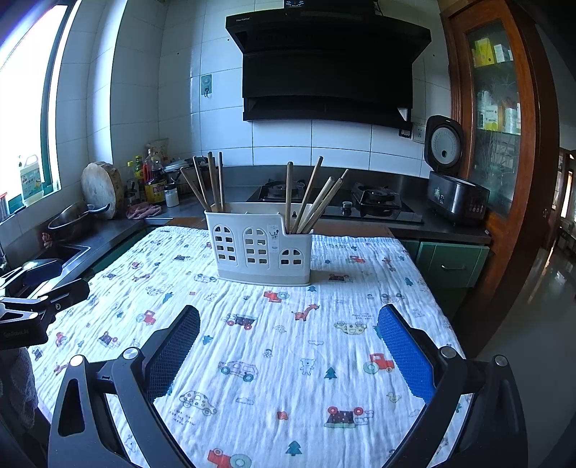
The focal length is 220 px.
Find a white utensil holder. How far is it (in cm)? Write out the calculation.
Location: (252, 247)
Opposite edges: (211, 244), (311, 244)
Size in the image = 311 − 211 = 100 px
Actual size ≈ 18.5 cm
Distance from the camera = focal length × actual size ÷ size in the image = 220 × 18.5 ÷ 100 = 40.7 cm
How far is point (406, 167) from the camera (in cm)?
109.0
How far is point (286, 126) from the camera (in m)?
1.080
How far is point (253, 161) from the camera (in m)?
1.198
